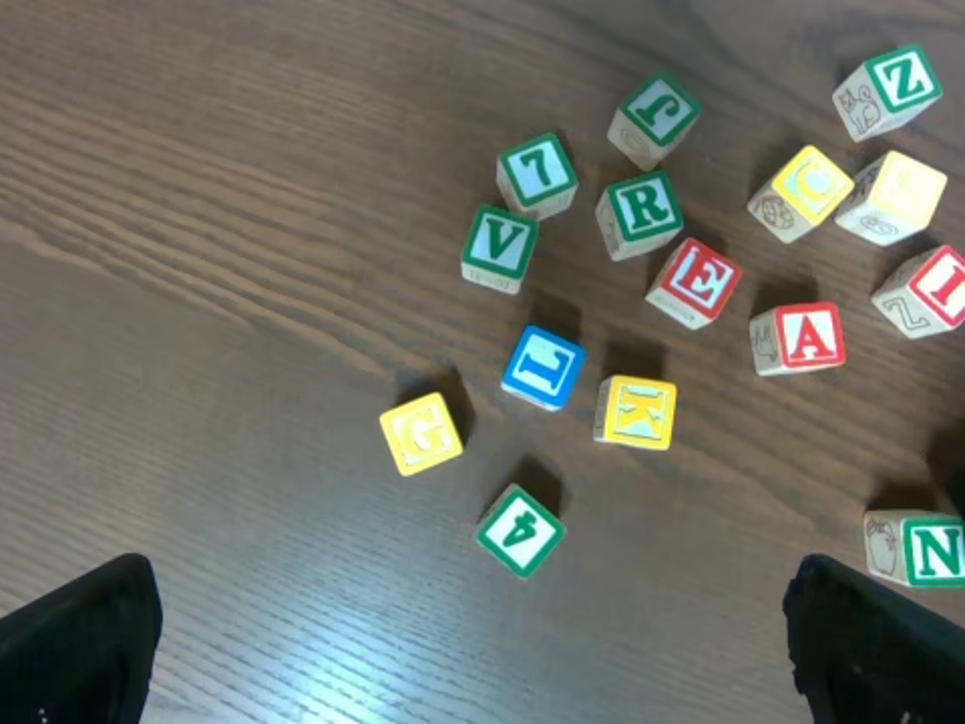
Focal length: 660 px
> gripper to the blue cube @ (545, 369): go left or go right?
right
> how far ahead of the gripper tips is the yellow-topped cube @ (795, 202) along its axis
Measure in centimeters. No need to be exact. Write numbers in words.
twenty-four centimetres
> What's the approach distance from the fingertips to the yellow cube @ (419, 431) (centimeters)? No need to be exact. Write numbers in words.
eighteen centimetres
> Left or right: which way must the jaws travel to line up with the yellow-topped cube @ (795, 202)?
right
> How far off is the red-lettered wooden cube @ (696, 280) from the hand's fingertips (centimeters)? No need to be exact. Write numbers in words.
twenty-four centimetres
